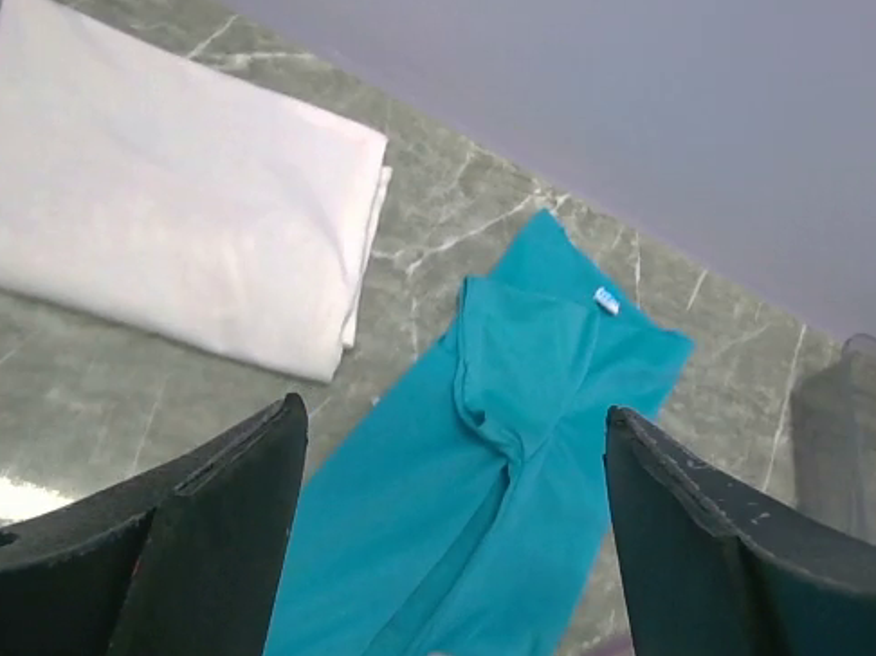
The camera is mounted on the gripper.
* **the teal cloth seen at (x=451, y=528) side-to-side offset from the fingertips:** left by 2 centimeters
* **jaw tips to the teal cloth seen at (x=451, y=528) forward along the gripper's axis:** 13 centimeters
